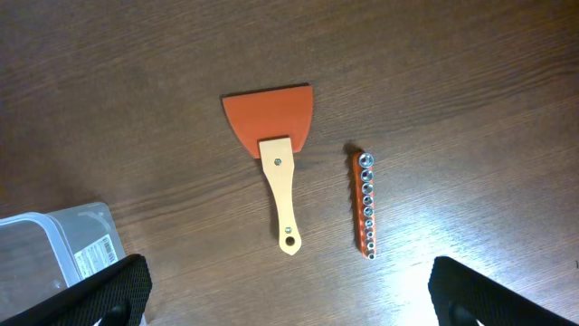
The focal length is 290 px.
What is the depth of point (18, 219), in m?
0.23
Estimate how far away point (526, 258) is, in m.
0.35
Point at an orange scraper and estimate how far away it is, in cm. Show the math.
Pixel: (270, 113)
Opposite edges: (266, 90), (290, 254)
Size in pixels = sqrt((290 - 266)^2 + (254 - 90)^2) = 166 px
Physical size ≈ 18.3 cm
Depth = focal length * physical size / size in pixels = 290 * 18.3 / 166 = 32.0 cm
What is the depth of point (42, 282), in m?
0.34
